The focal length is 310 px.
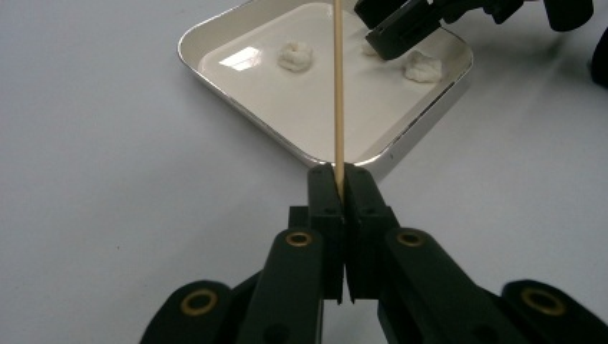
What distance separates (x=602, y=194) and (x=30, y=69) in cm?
34.6

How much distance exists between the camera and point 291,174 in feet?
0.533

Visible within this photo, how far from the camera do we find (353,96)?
196 millimetres

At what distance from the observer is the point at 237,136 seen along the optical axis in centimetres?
17.5

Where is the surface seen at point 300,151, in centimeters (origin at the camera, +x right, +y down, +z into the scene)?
(-0.1, -1.0, 14.9)

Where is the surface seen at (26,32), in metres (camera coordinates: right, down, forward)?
(-0.197, -0.100, 0.221)

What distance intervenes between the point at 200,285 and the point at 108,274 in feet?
0.309

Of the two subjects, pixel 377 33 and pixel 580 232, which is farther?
pixel 377 33

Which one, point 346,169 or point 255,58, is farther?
point 255,58

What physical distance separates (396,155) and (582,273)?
0.322ft

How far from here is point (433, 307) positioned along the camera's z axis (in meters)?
0.050

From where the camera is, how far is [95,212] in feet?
0.474

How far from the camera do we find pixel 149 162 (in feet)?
0.533

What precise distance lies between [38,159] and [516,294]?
0.679 ft

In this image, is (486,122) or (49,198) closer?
(49,198)

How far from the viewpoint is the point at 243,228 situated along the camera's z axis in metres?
0.144

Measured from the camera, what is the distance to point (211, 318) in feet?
0.173
